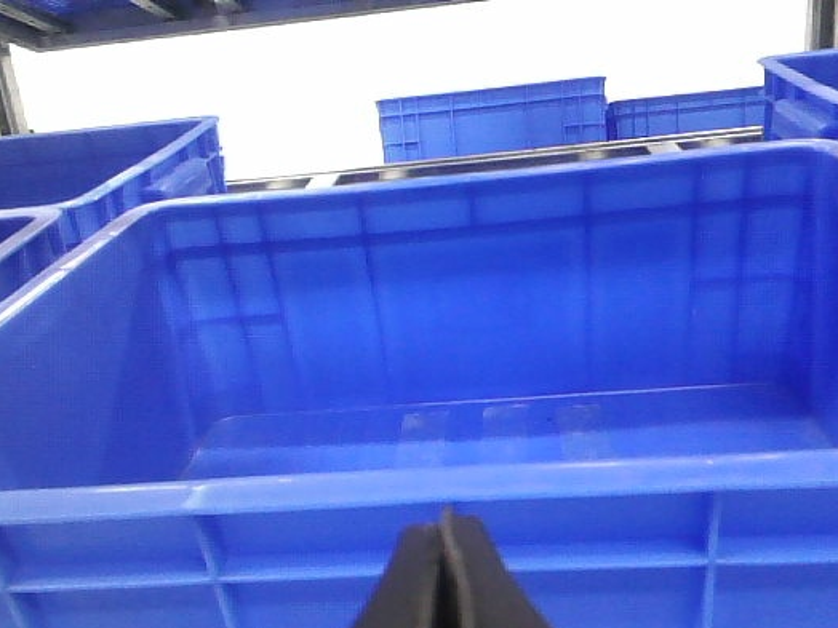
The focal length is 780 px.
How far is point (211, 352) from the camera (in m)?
0.534
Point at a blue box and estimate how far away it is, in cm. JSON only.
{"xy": [685, 112], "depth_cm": 161.7}
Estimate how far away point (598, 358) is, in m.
0.515
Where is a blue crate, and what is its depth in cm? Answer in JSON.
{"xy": [533, 115], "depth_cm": 138.2}
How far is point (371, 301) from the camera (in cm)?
51.0
